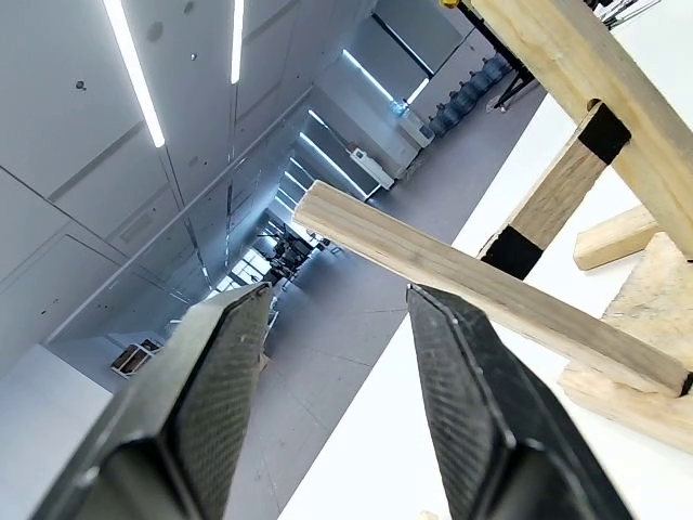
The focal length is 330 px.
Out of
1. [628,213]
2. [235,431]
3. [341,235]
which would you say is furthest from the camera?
[628,213]

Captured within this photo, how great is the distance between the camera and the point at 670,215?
0.646 feet

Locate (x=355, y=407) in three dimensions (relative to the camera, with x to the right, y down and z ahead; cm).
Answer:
(1.4, 18.6, 46.4)

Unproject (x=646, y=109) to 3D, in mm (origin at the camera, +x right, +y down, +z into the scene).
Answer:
(161, -89, 174)

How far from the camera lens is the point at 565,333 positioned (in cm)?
16.1

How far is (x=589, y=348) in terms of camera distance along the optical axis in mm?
162

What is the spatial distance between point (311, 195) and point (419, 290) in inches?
3.34

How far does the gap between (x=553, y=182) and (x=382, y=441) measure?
309 millimetres

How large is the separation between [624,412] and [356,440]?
0.297 m

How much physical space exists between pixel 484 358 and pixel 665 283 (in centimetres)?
22.8

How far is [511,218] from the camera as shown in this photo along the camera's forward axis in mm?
177

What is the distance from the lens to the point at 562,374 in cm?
22.1

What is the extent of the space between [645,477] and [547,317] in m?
0.107

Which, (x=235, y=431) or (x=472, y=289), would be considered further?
(x=472, y=289)

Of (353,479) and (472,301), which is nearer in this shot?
(472,301)

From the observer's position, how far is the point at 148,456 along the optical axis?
1.99 inches

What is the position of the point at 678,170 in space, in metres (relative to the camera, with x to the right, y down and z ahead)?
(0.184, -0.059, 0.179)

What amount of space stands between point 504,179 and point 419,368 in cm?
61.0

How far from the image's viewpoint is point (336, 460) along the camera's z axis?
413mm

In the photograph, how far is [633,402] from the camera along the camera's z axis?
0.585 feet

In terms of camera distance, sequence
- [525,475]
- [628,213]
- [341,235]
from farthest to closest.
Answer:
[628,213]
[341,235]
[525,475]

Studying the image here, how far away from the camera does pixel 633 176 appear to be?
0.197 metres

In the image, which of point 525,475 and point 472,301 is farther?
point 472,301
